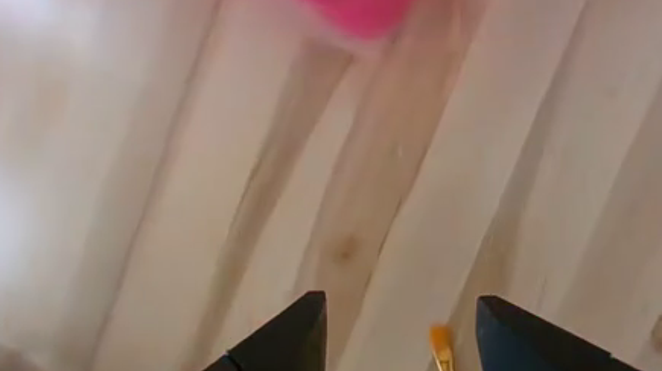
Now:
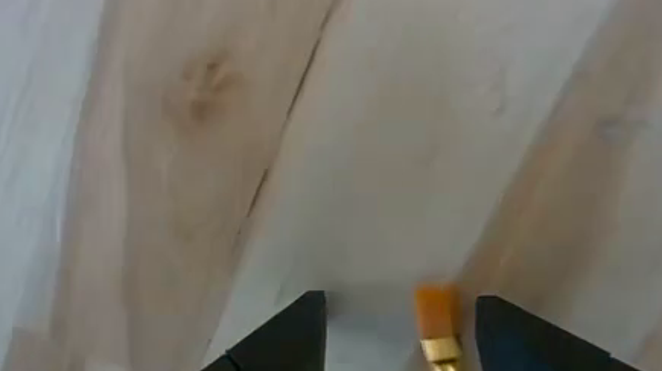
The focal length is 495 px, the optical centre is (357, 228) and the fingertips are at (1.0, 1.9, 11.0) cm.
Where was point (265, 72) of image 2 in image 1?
[370, 238]
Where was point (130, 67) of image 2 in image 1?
[321, 244]
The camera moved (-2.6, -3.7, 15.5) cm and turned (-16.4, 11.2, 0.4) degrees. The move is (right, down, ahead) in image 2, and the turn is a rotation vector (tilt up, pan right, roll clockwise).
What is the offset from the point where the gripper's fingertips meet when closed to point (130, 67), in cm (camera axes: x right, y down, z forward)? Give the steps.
Match in image 1: (321, 244)
Lens distortion: small
Without the rotation = (321, 244) rotated by (16.4, -11.2, -0.4) degrees = (217, 98)
Parallax in x = 217 - 130 = 87 px
Pixels from centre = 217 - 357 = -140 px
Depth = (focal length * move right - pixels from centre * move ahead) / parallax = (495 * (-2.6) - (-140) * 15.5) / 87 = (-1287 - (-2170)) / 87 = 883 / 87 = 10.1 cm
Right of the camera = (x - centre x) * depth / focal length = (130 - 357) * 10.1 / 495 = -4.6 cm
Down from the camera = (y - centre y) * depth / focal length = (67 - 228) * 10.1 / 495 = -3.3 cm
Offset = (right, down, depth) - fingertips = (-4.6, -3.3, 10.1) - (1.0, 1.9, 11.0) = (-5.6, -5.2, -0.9) cm
Would the fingertips close on that exact spot? no
